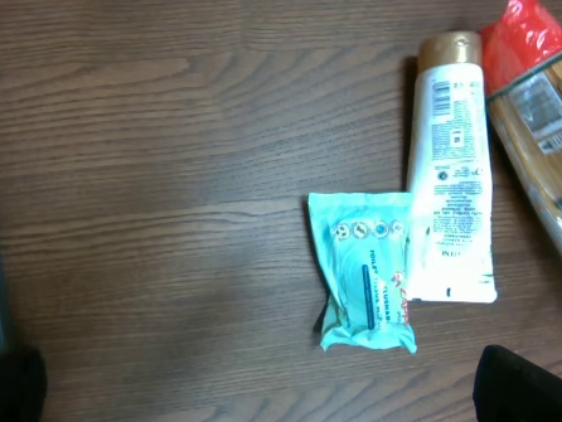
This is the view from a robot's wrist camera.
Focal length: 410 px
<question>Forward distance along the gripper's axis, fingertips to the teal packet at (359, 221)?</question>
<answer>approximately 22.1cm</answer>
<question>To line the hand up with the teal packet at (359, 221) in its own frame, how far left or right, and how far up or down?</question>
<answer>8.4cm right; 6.9cm down</answer>
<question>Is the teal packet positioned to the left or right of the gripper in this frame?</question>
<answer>right</answer>
